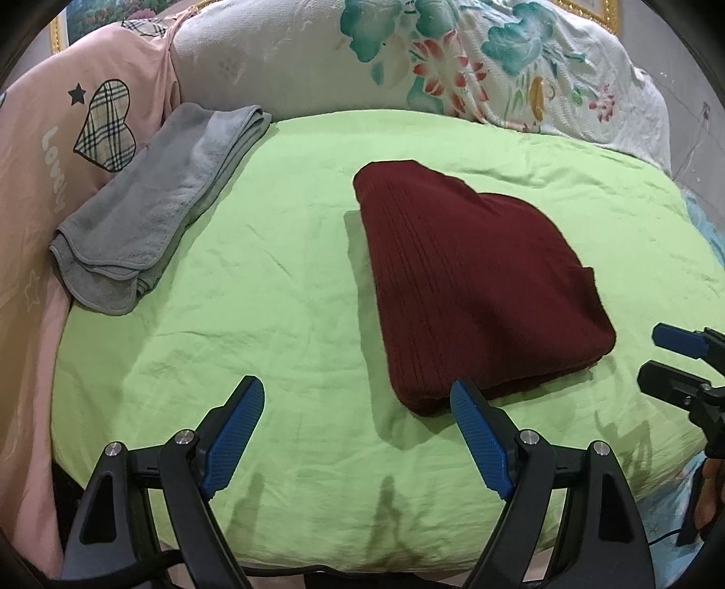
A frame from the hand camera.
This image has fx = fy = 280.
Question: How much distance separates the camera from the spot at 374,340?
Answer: 0.248m.

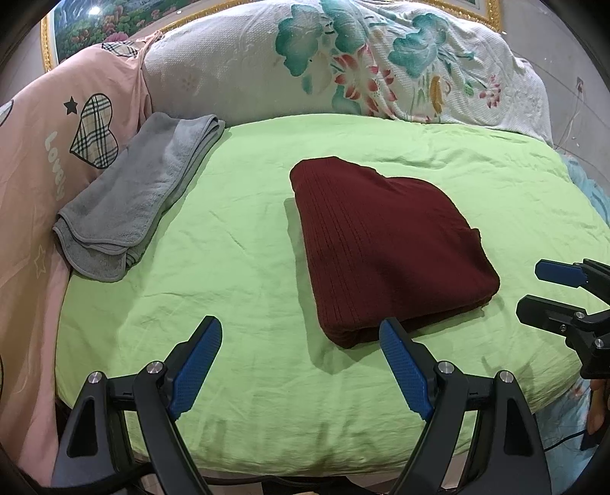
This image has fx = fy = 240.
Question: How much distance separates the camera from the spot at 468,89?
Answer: 0.453m.

